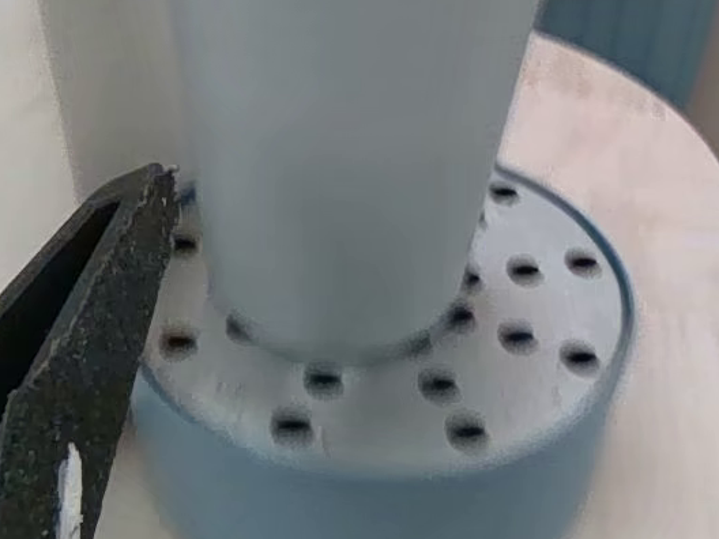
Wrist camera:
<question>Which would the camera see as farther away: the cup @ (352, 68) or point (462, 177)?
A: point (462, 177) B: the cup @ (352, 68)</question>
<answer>A: point (462, 177)</answer>
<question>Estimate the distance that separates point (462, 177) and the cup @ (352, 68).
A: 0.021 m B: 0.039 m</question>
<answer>B: 0.039 m</answer>
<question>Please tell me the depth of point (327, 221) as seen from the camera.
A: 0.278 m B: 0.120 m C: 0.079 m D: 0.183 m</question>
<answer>D: 0.183 m</answer>
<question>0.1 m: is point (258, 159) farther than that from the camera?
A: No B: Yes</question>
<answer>B: Yes</answer>
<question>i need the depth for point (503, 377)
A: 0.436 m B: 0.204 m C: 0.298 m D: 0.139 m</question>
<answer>B: 0.204 m</answer>
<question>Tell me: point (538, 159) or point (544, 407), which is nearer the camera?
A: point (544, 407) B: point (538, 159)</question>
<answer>A: point (544, 407)</answer>
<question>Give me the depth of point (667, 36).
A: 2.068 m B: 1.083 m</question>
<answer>B: 1.083 m</answer>
